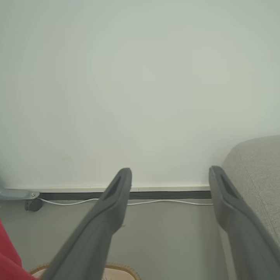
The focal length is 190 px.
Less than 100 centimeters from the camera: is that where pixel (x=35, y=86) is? yep
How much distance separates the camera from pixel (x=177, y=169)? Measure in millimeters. roughly 735 millimeters
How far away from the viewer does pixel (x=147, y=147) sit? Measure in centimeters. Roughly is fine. roughly 71 centimeters
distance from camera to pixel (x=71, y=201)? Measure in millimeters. roughly 890 millimeters
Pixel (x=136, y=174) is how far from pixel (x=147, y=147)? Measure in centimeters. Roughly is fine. roughly 14 centimeters
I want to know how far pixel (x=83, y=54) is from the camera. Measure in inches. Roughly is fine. roughly 24 inches
